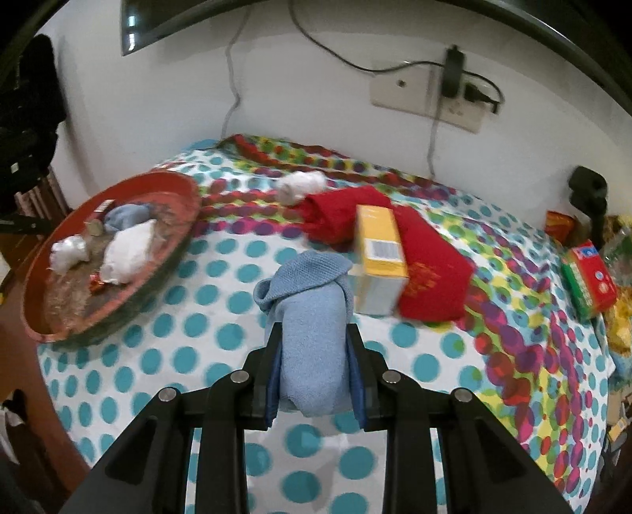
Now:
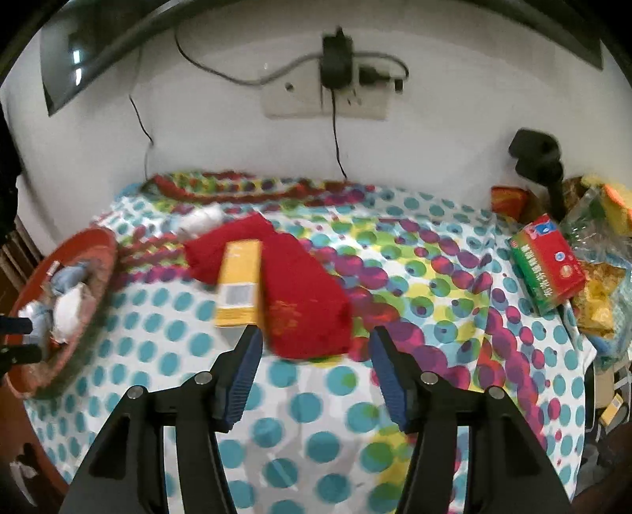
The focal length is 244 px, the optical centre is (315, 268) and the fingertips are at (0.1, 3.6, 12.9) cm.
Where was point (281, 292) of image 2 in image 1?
[420, 255]
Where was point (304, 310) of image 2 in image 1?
[442, 273]
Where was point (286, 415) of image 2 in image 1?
[408, 373]
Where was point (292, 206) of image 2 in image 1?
[387, 191]
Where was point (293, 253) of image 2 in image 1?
[423, 225]
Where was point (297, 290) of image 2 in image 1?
[435, 255]
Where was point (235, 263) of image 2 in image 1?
[372, 223]
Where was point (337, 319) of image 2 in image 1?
[463, 287]
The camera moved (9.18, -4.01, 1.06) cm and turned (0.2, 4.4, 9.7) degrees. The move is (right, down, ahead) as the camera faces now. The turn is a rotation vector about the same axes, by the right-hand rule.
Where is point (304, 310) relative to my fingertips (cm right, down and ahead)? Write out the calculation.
In image 1: (442, 273)
Lens distortion: too large to triangulate
Depth ≈ 16.4 cm
Right of the camera = (x - centre x) × depth / focal length = (304 - 315) × 16.4 / 244 = -0.7 cm
Down from the camera = (y - centre y) × depth / focal length = (310 - 268) × 16.4 / 244 = 2.8 cm
From the fingertips = (right, down, depth) - fingertips = (-0.7, 2.8, 16.4) - (0.1, 3.6, 12.9) = (-0.8, -0.8, 3.5) cm
If I closed now, would that point be between the fingertips? no
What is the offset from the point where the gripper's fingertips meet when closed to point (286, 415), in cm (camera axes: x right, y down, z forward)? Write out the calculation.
In image 1: (408, 373)
Lens distortion: too large to triangulate
Depth ≈ 15.6 cm
Right of the camera ≈ -2.2 cm
Down from the camera ≈ 10.8 cm
From the fingertips = (right, down, depth) - fingertips = (-2.2, 10.8, 15.6) - (0.1, 3.6, 12.9) = (-2.3, 7.2, 2.7) cm
If I closed now, would that point be between the fingertips? no
